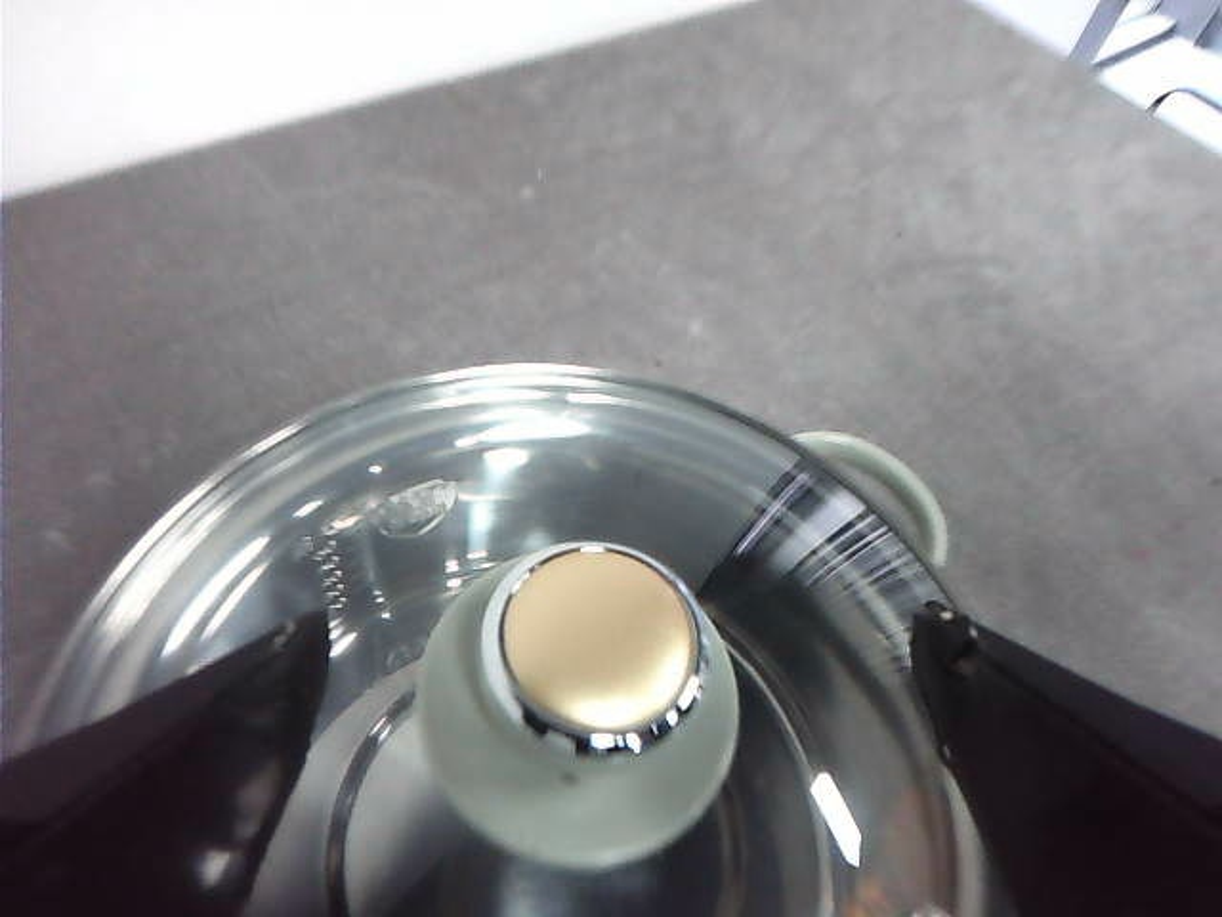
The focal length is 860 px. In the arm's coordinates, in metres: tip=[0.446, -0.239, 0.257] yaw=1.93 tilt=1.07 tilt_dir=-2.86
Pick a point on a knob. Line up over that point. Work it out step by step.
Knob: pixel (583, 715)
Where the gripper would land: (591, 762)
Error right in the image ≈ -0.002 m
Error up in the image ≈ 0.008 m
Image right, in the arm's axes = (cos(yaw), sin(yaw)) = (cos(1.93), sin(1.93)) = (-0.352, 0.936)
Image up, in the arm's axes = (-sin(yaw), cos(yaw)) = (-0.936, -0.352)
Move = error right × image right + error up × image up = -0.002 × (-0.352, 0.936) + 0.008 × (-0.936, -0.352) = (-0.007, -0.005) m
Goal = tip + move = (0.446, -0.239) + (-0.007, -0.005) = (0.439, -0.244) m
Distance to move = √((-0.007)² + (-0.005)²) = 0.009 m
Lined up to begin with (within 0.02 m)? 0.009 < 0.02, so yes
